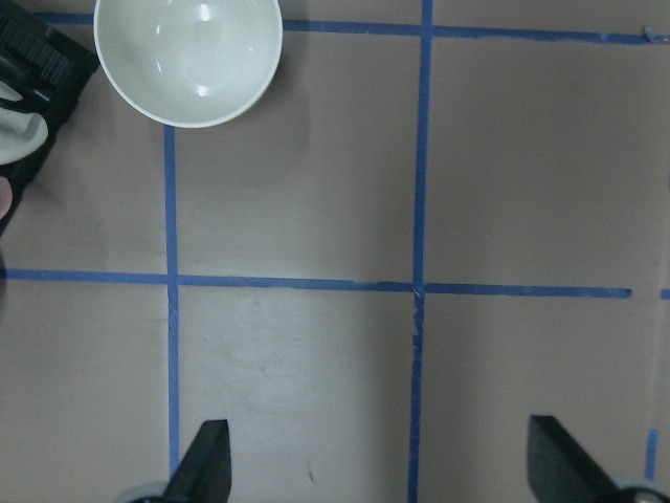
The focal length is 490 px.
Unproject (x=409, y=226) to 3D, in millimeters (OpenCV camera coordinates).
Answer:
(70, -26, 470)

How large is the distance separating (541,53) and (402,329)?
0.293 meters

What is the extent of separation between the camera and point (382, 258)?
0.473 metres

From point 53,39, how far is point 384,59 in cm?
30.2

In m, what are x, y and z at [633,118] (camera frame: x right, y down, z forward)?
(0.282, -0.128, 0.461)

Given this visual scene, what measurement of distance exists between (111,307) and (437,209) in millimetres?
332

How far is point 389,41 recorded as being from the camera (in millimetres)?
455

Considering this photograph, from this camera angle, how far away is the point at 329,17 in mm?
453

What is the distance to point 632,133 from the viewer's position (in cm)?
46.3

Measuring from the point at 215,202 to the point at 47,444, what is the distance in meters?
0.300

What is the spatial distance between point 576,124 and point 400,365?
28.7 cm

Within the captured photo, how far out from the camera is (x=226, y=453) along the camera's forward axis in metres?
0.143

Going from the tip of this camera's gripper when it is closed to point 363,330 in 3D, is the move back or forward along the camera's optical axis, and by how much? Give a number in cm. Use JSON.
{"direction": "forward", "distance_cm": 31.9}

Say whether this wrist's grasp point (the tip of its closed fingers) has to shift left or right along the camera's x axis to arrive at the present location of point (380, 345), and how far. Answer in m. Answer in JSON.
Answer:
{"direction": "right", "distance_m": 0.030}

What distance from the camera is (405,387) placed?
0.485m

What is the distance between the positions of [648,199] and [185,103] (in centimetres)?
45.0

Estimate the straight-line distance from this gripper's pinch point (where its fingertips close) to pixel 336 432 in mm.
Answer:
351

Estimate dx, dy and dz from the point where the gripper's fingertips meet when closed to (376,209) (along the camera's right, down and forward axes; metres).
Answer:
(0.025, -0.100, 0.308)

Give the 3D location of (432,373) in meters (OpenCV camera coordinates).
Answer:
(0.095, 0.120, 0.484)

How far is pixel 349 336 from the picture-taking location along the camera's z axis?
480mm

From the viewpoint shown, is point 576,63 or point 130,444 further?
point 130,444

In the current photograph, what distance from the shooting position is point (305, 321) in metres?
0.478

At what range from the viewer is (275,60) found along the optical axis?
0.401m
